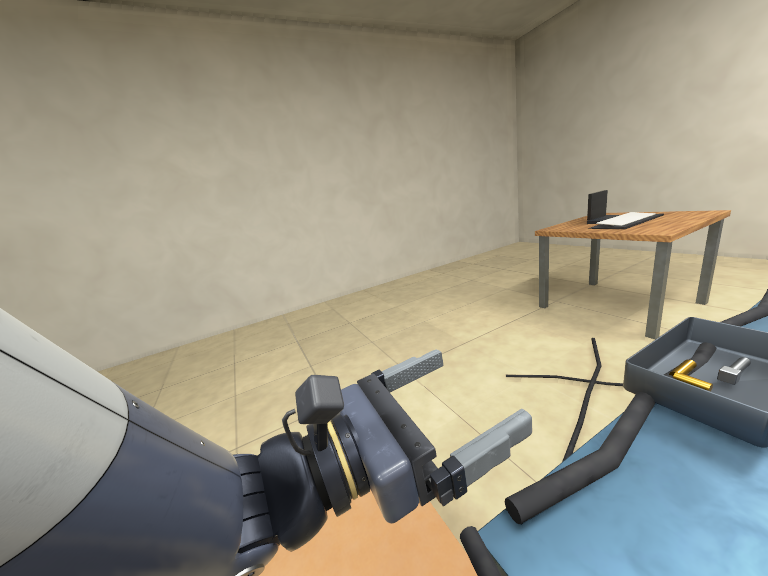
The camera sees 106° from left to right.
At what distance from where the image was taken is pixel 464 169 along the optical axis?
477.7 cm

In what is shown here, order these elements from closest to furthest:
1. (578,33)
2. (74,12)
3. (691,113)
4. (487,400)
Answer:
(487,400) < (74,12) < (691,113) < (578,33)

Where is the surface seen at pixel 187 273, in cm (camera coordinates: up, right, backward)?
(16.5, -224.0, -330.8)

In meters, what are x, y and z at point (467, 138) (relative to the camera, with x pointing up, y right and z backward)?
(2.412, 1.347, -4.683)

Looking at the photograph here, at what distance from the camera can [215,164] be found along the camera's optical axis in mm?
3224

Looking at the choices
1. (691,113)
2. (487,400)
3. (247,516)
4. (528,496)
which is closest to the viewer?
(247,516)

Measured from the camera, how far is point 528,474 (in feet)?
4.295

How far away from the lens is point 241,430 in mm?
1884

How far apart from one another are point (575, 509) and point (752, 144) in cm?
469.2

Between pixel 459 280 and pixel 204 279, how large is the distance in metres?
3.222

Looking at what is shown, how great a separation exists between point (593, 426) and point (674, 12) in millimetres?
4577

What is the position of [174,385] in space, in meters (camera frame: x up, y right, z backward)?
(-0.863, -1.854, -2.569)

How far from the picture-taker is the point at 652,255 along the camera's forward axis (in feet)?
12.322

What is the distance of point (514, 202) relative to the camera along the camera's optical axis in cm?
545.1

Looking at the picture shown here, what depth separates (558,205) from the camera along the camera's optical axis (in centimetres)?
484.4

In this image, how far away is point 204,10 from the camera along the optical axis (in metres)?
2.908

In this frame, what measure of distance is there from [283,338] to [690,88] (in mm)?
5263

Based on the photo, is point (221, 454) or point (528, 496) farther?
point (528, 496)

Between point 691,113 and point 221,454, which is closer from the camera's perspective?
point 221,454

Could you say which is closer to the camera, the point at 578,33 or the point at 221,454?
the point at 221,454

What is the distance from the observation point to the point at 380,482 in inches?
7.57

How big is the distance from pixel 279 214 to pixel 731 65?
5.043 meters

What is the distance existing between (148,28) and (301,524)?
4289mm
